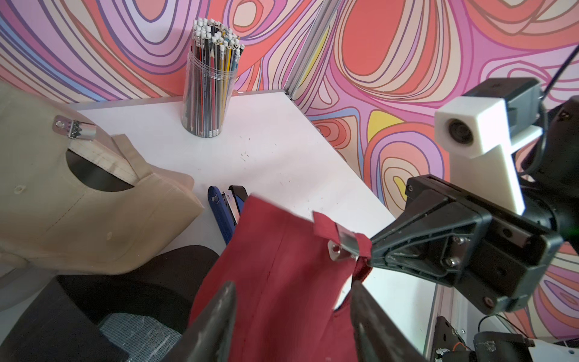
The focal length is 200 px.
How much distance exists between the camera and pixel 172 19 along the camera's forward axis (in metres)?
0.38

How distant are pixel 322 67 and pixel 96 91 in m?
0.60

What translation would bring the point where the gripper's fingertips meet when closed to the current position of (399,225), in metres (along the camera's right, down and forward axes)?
(0.086, -0.015, 0.066)

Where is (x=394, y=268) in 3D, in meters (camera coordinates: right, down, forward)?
(0.082, 0.067, 0.160)

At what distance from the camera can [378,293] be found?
0.42m

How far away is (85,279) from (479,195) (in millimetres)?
338

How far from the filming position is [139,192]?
0.813 ft

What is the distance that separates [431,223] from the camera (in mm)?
153

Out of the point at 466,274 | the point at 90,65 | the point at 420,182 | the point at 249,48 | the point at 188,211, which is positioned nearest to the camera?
the point at 466,274

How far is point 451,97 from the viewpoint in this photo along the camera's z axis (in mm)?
494

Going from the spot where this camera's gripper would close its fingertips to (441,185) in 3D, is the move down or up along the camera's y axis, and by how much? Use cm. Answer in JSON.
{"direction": "up", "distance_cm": 4.4}

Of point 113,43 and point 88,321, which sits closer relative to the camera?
point 88,321

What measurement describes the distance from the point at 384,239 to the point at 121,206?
0.29m

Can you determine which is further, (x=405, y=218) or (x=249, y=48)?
(x=249, y=48)

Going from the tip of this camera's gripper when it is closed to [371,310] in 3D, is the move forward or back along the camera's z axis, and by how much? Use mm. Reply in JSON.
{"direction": "back", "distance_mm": 22}

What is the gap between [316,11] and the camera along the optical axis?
0.61m

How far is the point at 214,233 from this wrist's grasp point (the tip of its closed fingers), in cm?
27.7

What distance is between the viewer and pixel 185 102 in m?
0.40

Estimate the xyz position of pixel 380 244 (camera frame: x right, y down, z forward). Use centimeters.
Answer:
(6.8, 4.8, 15.4)

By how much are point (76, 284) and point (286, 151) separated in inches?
17.23

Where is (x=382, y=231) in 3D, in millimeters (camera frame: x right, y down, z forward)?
(74, 40, 163)

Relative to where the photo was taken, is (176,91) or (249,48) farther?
(249,48)

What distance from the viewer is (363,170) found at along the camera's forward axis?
700 millimetres

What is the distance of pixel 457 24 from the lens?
1.478 ft

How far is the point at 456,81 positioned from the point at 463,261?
49.6cm

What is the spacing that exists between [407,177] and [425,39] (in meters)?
0.34

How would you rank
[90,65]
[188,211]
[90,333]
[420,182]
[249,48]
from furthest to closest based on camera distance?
[249,48], [90,65], [188,211], [420,182], [90,333]
